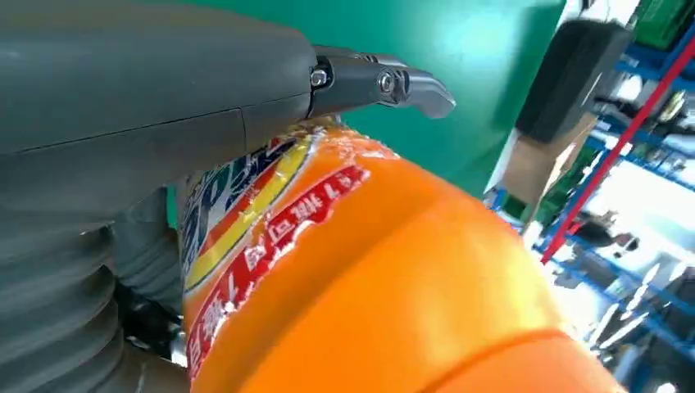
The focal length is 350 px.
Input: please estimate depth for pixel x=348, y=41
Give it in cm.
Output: Pixel x=348, y=41 sits about 41.4 centimetres away.
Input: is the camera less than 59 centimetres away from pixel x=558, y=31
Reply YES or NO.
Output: NO
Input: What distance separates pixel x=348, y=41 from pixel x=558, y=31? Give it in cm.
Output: Roughly 62.1 centimetres in a straight line.
